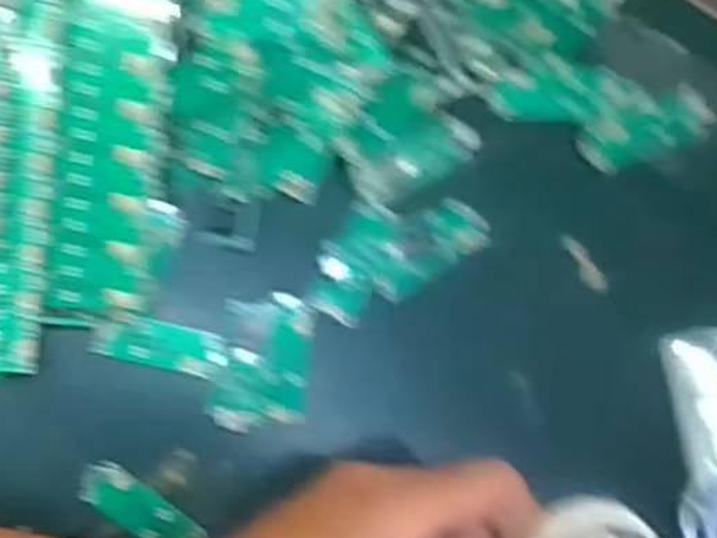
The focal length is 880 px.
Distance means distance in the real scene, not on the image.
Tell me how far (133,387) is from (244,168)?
4.00 inches

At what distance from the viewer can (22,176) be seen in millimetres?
335

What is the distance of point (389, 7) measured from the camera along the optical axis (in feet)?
1.227

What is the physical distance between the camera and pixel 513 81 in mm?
402

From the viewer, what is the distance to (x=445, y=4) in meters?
0.384

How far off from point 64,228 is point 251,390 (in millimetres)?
101

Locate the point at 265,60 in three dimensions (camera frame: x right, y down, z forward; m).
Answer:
(-0.040, -0.085, 0.364)

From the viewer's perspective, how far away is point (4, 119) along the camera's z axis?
0.336m

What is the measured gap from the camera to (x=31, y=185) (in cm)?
33.7

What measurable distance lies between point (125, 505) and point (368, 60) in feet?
0.674

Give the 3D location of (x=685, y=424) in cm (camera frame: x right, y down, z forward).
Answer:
(12.2, 6.2, 38.5)

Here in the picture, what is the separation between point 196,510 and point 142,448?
0.034 metres

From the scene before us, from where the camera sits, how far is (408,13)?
1.219 ft

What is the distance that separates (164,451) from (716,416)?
220mm

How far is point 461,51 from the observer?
0.385 m

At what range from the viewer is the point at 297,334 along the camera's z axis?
363 millimetres

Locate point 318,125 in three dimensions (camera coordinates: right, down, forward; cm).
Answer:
(-1.9, -5.7, 36.4)
